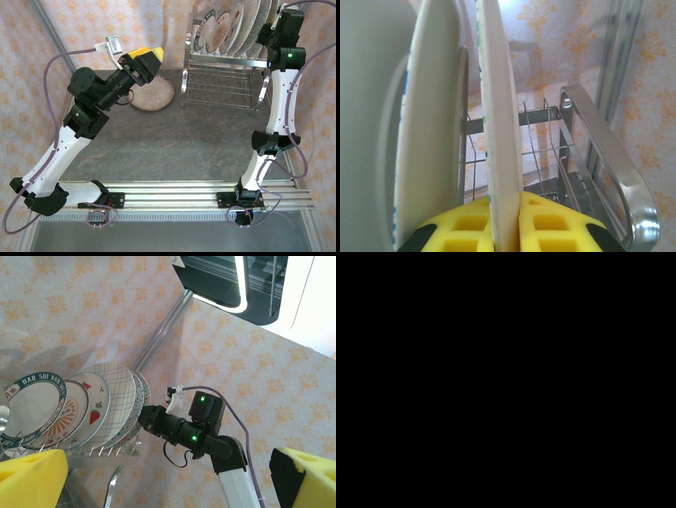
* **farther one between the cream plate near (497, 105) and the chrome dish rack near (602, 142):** the chrome dish rack
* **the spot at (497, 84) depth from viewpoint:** 2.5 inches
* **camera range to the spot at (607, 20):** 13.2 inches
